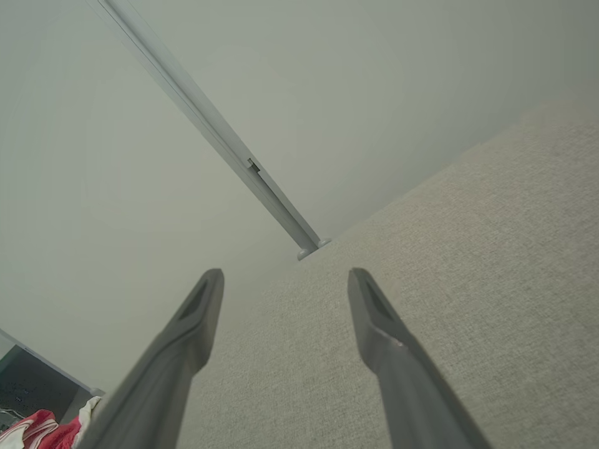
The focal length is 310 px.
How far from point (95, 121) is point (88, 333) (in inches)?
26.92

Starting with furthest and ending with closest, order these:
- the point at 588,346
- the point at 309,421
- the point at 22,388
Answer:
the point at 22,388, the point at 309,421, the point at 588,346

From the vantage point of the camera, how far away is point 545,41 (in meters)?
0.581

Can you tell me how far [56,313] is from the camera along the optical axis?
2.936ft

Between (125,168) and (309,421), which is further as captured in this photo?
(125,168)

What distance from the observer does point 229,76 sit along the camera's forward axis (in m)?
0.619

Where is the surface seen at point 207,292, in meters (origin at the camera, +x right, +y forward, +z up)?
(-0.028, 0.090, -0.021)

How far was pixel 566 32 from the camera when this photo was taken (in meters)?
0.572

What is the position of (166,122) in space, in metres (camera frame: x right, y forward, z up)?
(-0.289, 0.666, 0.220)

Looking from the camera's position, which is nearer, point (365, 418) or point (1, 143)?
point (365, 418)

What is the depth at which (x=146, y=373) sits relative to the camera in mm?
63

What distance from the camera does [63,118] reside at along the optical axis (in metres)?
0.660

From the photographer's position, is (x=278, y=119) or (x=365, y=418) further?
(x=278, y=119)

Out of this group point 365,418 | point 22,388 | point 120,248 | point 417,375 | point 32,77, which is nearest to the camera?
point 417,375

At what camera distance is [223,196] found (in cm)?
73.6

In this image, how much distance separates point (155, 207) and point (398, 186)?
57.7 centimetres

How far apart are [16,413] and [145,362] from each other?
2.499m

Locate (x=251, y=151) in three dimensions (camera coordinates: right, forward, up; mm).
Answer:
(-105, 681, 159)

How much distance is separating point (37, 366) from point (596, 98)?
2820 millimetres

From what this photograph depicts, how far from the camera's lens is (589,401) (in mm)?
142

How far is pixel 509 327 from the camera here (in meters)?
0.192

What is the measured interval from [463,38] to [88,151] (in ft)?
2.637

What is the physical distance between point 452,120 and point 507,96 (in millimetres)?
104
